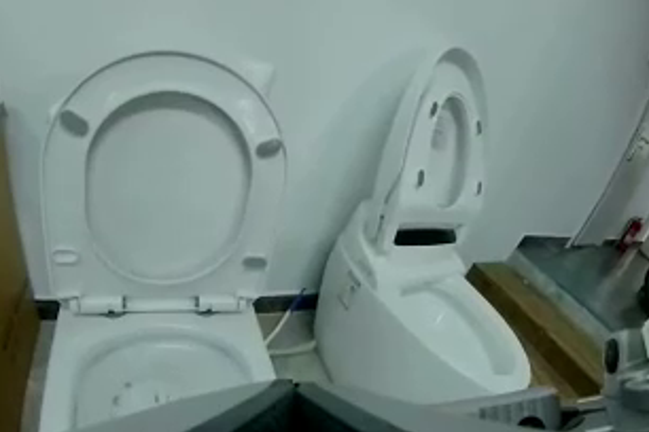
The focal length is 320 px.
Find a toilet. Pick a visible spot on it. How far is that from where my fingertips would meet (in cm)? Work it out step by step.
Where the fingertips would meet: pixel (309, 377), depth ≈ 11.0 cm
Toilet: pixel (164, 153), depth ≈ 42.2 cm
Forward = object depth - fingertip depth = 42.2 - 11.0 = 31.2 cm
Right of the fingertips ≈ -17.9 cm
Down from the fingertips ≈ -16.0 cm
Distance = sqrt(forward^2 + right^2 + down^2) = sqrt(31.2^2 + (-17.9)^2 + (-16.0)^2) = 39.4 cm
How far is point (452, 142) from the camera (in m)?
0.87
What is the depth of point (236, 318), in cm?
58.6
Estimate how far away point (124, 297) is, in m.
0.50
